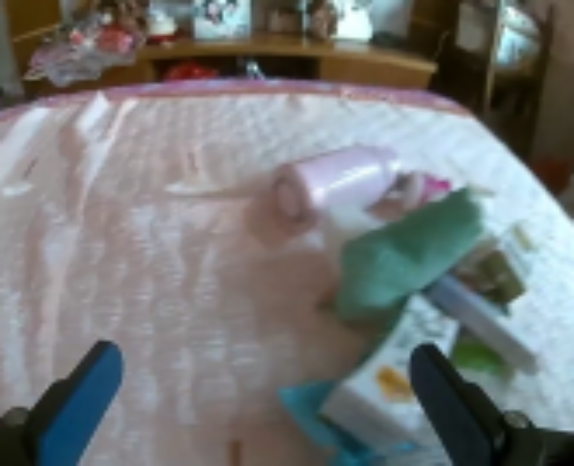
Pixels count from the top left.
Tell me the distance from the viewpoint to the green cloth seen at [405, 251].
0.241 m
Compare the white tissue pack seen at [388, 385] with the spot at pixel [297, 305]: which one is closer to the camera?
the white tissue pack seen at [388, 385]
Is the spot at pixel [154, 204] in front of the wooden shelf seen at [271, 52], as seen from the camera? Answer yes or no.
yes
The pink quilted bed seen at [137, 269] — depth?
0.290 m
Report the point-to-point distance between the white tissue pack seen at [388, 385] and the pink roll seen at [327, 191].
0.180 m
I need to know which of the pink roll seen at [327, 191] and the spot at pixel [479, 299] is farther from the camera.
the pink roll seen at [327, 191]
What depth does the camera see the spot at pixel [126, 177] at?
0.397 m
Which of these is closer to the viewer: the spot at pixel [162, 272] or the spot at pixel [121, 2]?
the spot at pixel [162, 272]
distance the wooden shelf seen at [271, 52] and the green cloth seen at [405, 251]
1.289 m
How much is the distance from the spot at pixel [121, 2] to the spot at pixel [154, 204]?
1.305 m
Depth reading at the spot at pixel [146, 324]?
0.249 m
